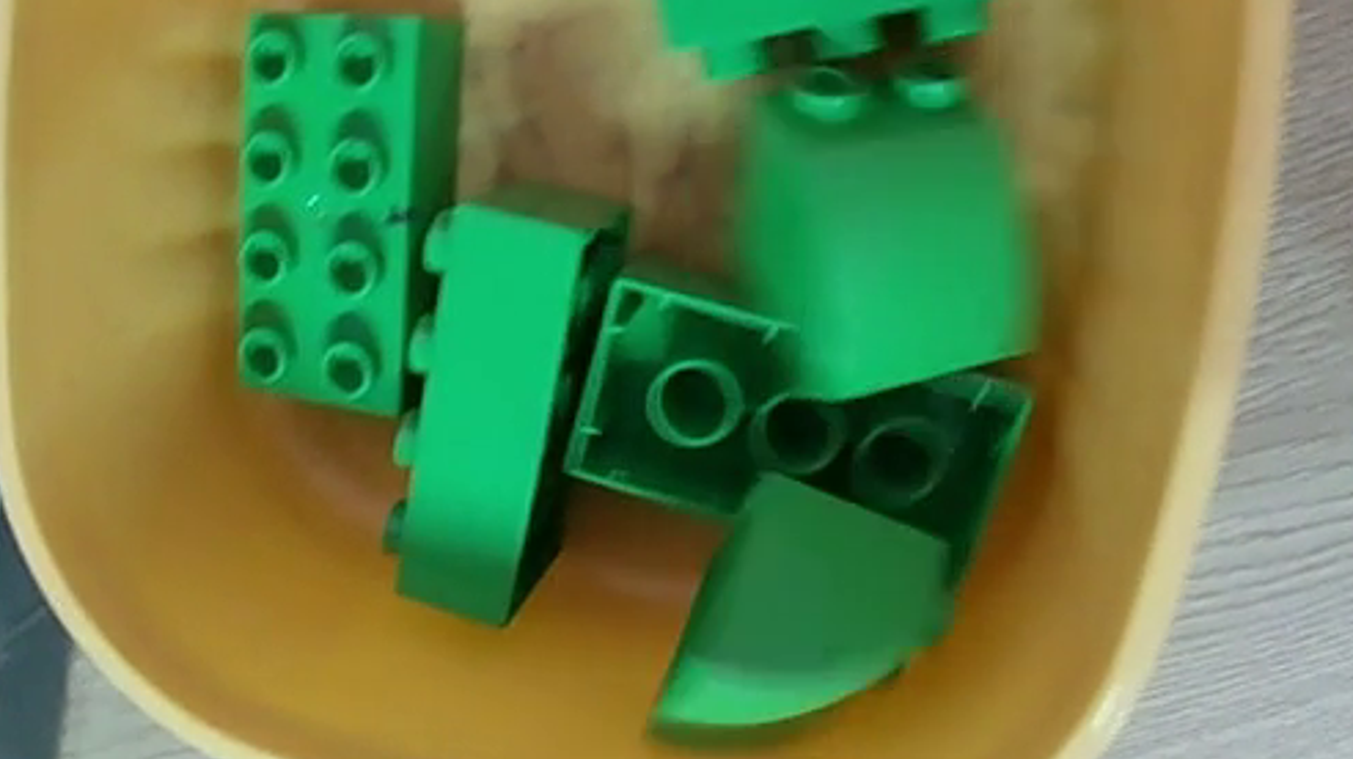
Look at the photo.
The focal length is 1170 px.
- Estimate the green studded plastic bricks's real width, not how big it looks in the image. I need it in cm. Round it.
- 2 centimetres
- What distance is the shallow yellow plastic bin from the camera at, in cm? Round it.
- 16 centimetres
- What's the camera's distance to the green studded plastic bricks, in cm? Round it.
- 17 centimetres
